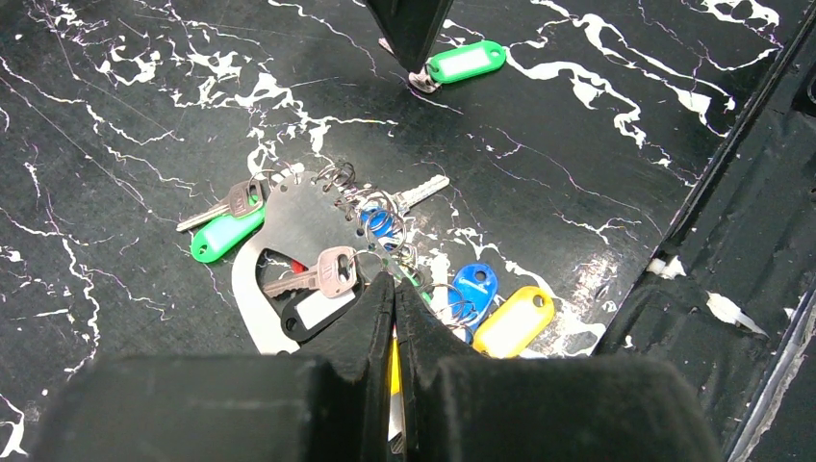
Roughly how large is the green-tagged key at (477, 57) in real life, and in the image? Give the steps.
Real size ≈ 5.0 cm
Edges: (429, 72), (504, 50)
Size in pixels = sqrt((504 - 429)^2 + (72 - 50)^2) = 78 px
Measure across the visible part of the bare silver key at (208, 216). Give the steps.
Real size ≈ 5.2 cm
Edges: (178, 231), (261, 190)
Size in pixels = sqrt((261 - 178)^2 + (231 - 190)^2) = 93 px
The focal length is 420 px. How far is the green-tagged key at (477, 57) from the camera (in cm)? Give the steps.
Depth = focal length * real size / size in pixels = 420 * 5.0 / 78 = 26.9 cm
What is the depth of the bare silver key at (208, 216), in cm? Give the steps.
Depth = focal length * real size / size in pixels = 420 * 5.2 / 93 = 23.5 cm
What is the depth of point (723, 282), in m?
0.213
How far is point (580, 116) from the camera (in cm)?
24.2
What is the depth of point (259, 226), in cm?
23.2
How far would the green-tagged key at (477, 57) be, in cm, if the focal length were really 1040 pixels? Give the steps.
Depth = focal length * real size / size in pixels = 1040 * 5.0 / 78 = 66.7 cm
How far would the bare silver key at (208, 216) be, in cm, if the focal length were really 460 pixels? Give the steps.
Depth = focal length * real size / size in pixels = 460 * 5.2 / 93 = 25.7 cm
